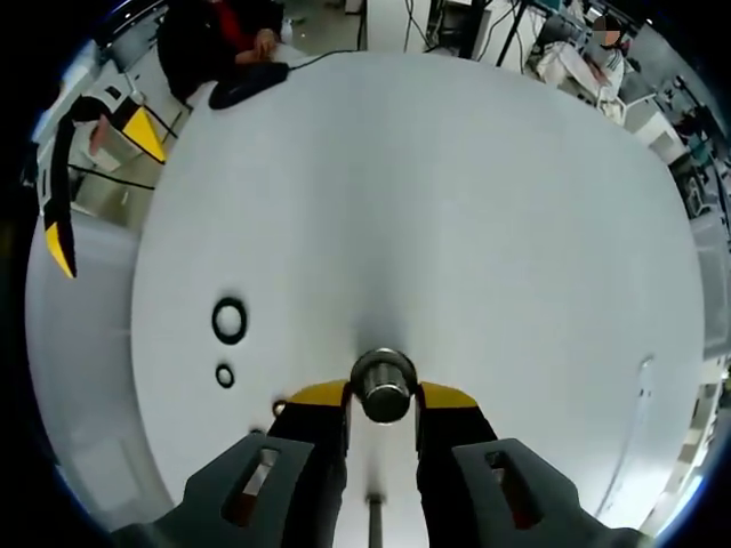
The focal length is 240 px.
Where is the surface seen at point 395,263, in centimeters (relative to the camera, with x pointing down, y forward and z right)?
(-1.0, 16.1, 1.4)

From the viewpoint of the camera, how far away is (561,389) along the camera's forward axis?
0.455 feet

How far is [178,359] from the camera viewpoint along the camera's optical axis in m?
0.146

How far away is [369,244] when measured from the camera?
0.164 m

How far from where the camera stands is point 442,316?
15.3 cm

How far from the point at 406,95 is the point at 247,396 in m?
0.307

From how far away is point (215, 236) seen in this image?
0.548 feet

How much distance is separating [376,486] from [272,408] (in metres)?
0.095

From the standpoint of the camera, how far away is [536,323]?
15.1 cm

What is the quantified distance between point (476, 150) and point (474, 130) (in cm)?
2.8

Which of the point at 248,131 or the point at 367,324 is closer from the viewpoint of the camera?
the point at 367,324

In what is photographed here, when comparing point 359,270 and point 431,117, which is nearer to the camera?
point 359,270

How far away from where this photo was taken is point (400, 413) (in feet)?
0.273

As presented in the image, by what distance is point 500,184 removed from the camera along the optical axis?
0.175 meters

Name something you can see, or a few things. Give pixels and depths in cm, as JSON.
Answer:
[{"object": "large bolt", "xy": [386, 384], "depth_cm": 8.9}]

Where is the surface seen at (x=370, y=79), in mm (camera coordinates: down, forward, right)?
(-224, 205, -5)

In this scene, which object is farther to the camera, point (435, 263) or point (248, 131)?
point (248, 131)

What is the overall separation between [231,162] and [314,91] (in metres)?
0.119
